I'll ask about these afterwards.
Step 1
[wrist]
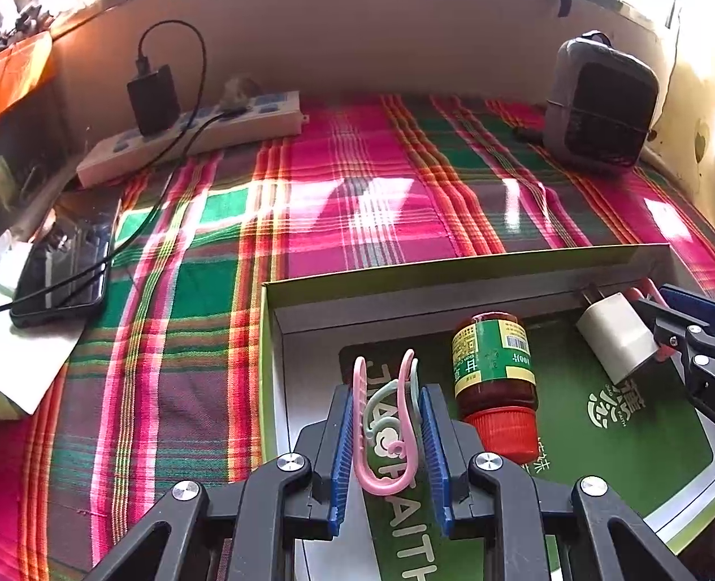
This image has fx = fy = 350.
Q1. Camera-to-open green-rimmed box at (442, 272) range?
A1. 14.5 cm

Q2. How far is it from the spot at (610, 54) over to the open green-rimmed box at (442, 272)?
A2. 28.1 cm

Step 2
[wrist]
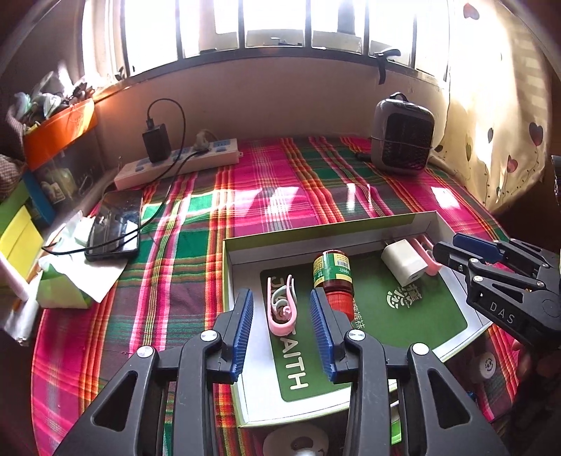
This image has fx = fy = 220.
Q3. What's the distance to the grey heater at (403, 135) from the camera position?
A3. 28.6 cm

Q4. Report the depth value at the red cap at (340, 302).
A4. 14.3 cm

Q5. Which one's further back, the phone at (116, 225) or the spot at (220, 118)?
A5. the spot at (220, 118)

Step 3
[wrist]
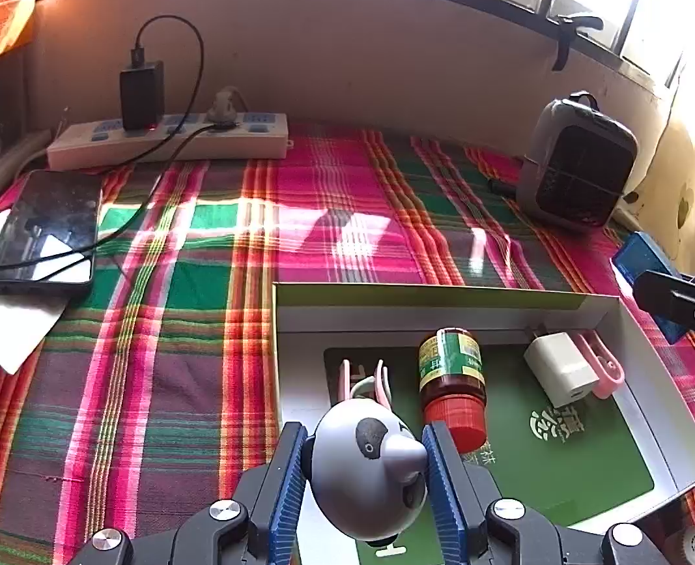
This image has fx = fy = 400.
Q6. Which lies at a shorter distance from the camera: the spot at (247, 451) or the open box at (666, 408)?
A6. the spot at (247, 451)

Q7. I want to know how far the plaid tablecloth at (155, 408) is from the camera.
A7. 16.6 cm

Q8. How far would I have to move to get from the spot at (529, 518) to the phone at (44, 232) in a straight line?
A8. 29.8 cm

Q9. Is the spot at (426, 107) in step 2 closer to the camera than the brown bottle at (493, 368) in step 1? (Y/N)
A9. N

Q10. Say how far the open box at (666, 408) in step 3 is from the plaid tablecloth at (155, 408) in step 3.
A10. 29.9 cm

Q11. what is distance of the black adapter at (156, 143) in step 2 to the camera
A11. 32.1 cm

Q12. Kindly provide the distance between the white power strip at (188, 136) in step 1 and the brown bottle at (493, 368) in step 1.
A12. 32.2 cm

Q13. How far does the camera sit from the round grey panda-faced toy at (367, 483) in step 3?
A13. 9.8 cm

